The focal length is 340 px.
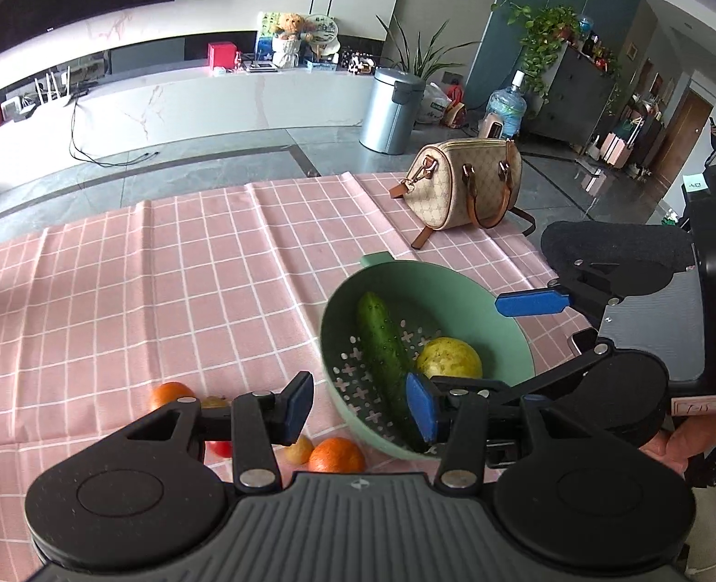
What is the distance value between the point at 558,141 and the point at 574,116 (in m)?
0.515

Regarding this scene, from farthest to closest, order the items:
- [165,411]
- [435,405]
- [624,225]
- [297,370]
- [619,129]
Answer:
1. [619,129]
2. [624,225]
3. [297,370]
4. [435,405]
5. [165,411]

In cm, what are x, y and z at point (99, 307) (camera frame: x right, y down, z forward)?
(-28.9, 1.7, 30.3)

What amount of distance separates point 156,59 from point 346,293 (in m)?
1.730

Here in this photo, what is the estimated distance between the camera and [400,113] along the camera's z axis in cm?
139.9

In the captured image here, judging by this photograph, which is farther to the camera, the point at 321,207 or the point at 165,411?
the point at 321,207

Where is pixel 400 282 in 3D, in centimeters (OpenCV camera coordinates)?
(4.2, -0.9, 33.8)

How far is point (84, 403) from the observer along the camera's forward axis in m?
0.233

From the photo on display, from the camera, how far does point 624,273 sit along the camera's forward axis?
6.35 inches

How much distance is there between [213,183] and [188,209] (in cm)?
82.8

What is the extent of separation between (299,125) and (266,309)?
1.515 metres

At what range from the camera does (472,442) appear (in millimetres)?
72

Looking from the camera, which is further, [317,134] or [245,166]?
[317,134]

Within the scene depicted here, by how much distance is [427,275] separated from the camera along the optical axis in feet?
1.113

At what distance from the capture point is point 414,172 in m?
0.478

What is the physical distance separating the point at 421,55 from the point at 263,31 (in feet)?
2.990

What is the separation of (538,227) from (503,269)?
3.997ft

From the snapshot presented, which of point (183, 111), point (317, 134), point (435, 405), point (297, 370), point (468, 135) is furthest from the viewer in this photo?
point (468, 135)

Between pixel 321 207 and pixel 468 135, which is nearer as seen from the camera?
pixel 321 207

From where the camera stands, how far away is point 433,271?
0.337 metres

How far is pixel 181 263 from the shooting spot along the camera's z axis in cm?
37.1

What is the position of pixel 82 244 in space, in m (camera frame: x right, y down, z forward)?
(-0.375, -0.065, 0.352)

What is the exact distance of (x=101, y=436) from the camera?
0.722 feet
